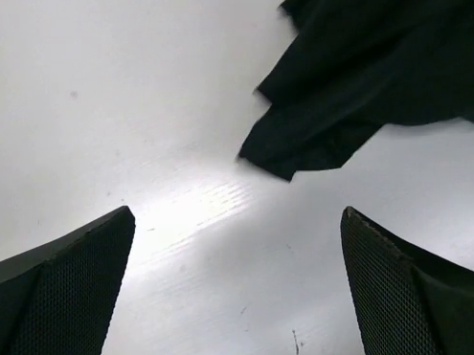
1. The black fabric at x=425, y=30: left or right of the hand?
right
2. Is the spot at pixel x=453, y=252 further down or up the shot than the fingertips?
down
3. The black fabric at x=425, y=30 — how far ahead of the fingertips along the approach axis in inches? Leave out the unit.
10.7
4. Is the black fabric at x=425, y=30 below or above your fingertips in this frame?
above
